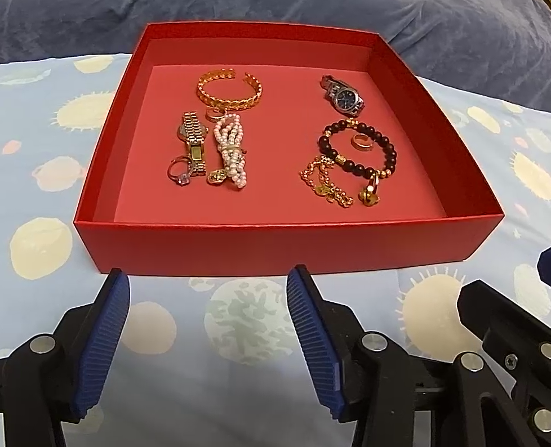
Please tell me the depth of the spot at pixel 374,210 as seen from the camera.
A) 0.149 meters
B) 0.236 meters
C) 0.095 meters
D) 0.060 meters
B
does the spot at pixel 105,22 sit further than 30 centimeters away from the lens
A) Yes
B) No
A
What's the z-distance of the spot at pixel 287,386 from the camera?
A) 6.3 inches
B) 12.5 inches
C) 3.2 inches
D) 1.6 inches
A
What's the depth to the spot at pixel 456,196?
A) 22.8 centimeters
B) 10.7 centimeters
A
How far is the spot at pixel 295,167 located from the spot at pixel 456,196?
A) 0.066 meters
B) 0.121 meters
B
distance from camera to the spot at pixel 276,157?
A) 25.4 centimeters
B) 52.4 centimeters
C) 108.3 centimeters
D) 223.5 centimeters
A
